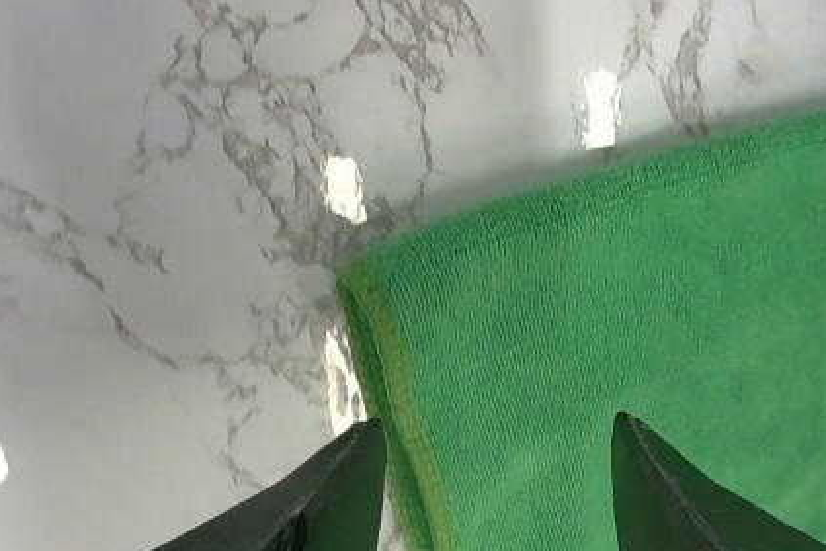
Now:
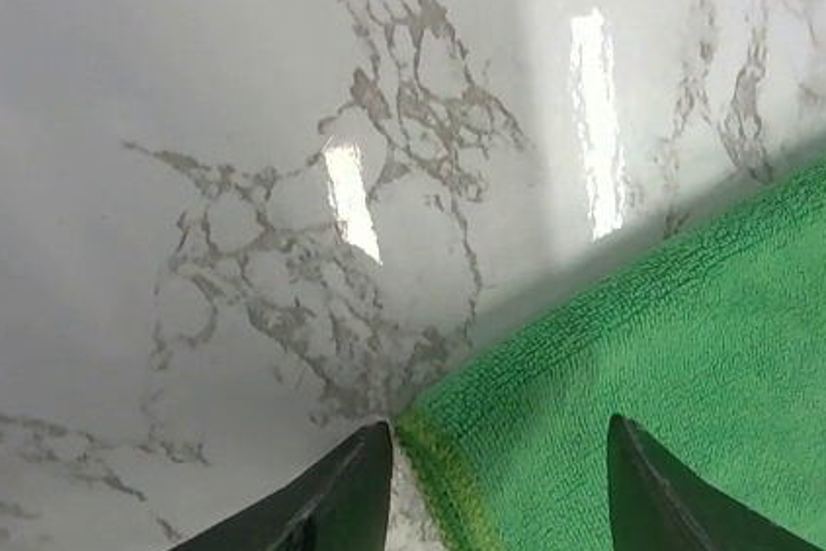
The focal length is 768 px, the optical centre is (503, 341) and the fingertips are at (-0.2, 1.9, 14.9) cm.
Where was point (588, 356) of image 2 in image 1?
[516, 244]
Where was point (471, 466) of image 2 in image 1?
[397, 314]
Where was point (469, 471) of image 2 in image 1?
[395, 320]
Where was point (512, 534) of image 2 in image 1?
[428, 402]
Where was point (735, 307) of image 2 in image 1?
[656, 239]
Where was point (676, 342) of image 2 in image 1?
[599, 258]
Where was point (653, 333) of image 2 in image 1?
[577, 239]
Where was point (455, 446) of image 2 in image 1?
[385, 292]
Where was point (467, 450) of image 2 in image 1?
[395, 299]
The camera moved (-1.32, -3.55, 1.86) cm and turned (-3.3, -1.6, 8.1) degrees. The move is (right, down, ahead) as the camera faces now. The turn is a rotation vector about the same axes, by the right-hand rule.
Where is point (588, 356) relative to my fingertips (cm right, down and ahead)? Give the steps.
Same point in image 1: (516, 244)
Lens distortion: small
Corrected for the turn = (516, 244) rotated by (3.3, 1.6, -8.1) degrees = (521, 196)
Parallax in y = 196 - 356 = -160 px
Pixels from centre = 196 - 341 = -145 px
Depth = (focal length * move down - pixels from centre * move ahead) / parallax = (768 * (-3.55) - (-145) * 1.86) / (-160) = (-2726.4 - (-269.7)) / (-160) = -2456.7 / (-160) = 15.4 cm
Right of the camera = (x - centre x) * depth / focal length = (588 - 503) * 15.4 / 768 = 1.7 cm
Down from the camera = (y - centre y) * depth / focal length = (356 - 341) * 15.4 / 768 = 0.3 cm
Offset = (right, down, depth) - fingertips = (1.7, 0.3, 15.4) - (-0.2, 1.9, 14.9) = (1.9, -1.6, 0.5) cm
Would the fingertips close on that exact spot? maybe
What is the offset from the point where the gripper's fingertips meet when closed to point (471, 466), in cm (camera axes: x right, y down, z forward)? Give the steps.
Same point in image 1: (397, 314)
Lens distortion: small
Corrected for the turn = (397, 314) rotated by (3.3, 1.6, -8.1) degrees = (413, 284)
Parallax in y = 284 - 466 = -182 px
Pixels from centre = 284 - 341 = -57 px
Depth = (focal length * move down - pixels from centre * move ahead) / parallax = (768 * (-3.55) - (-57) * 1.86) / (-182) = (-2726.4 - (-106.02)) / (-182) = -2620.38 / (-182) = 14.4 cm
Right of the camera = (x - centre x) * depth / focal length = (471 - 503) * 14.4 / 768 = -0.6 cm
Down from the camera = (y - centre y) * depth / focal length = (466 - 341) * 14.4 / 768 = 2.3 cm
Offset = (right, down, depth) - fingertips = (-0.6, 2.3, 14.4) - (-0.2, 1.9, 14.9) = (-0.4, 0.4, -0.5) cm
Would the fingertips close on that exact spot? yes
